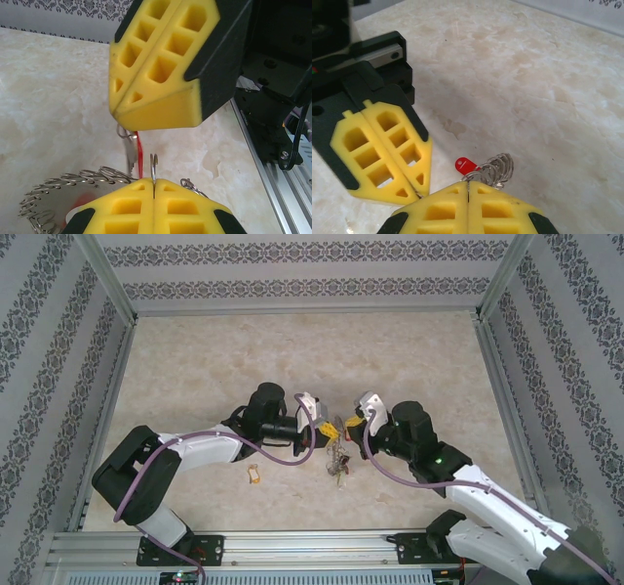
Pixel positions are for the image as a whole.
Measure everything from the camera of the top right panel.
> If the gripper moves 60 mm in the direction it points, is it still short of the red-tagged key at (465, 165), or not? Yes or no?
Yes
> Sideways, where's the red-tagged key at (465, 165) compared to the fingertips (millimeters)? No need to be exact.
Left 3 mm
